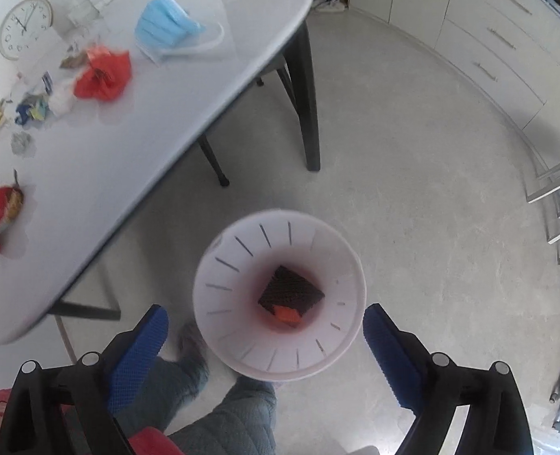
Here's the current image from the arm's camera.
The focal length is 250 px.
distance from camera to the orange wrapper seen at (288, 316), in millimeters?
530
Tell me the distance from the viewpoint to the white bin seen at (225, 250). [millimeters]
396
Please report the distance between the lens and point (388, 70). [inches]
44.2
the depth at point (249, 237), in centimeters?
41.5
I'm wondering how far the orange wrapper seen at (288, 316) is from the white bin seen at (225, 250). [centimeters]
23.3
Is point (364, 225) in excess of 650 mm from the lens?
Yes.
